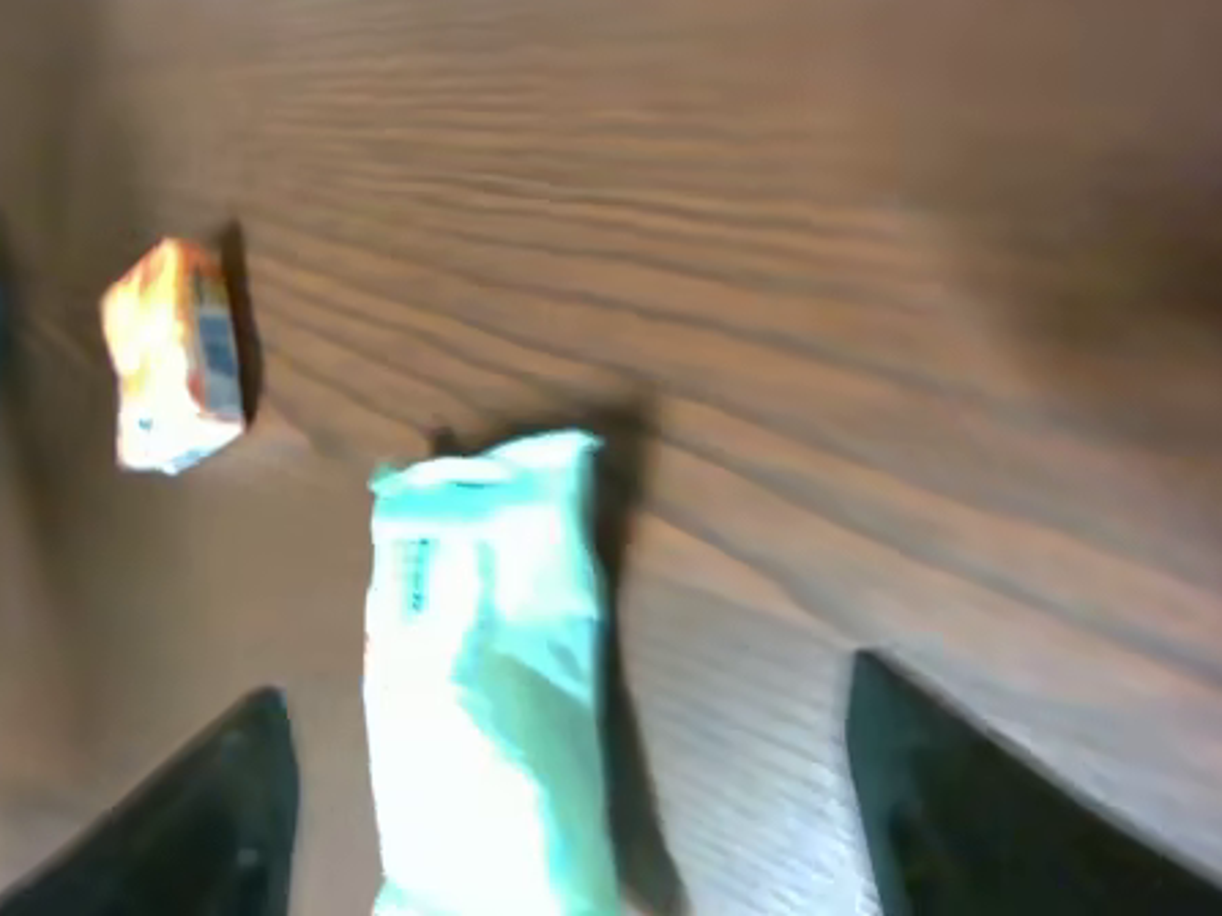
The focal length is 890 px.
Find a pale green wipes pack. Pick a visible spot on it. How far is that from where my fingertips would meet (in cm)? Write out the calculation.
Where the fingertips would meet: at (539, 746), depth ≈ 9.5 cm
Pale green wipes pack: at (485, 597), depth ≈ 21.0 cm
Forward = object depth - fingertip depth = 21.0 - 9.5 = 11.5 cm
Right of the fingertips ≈ -1.3 cm
Down from the fingertips ≈ 0.7 cm
Total distance = √(forward² + right² + down²) = √(11.5² + (-1.3)² + 0.7²) = 11.6 cm
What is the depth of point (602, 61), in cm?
23.6
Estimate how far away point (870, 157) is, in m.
0.189
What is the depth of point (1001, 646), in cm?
16.6
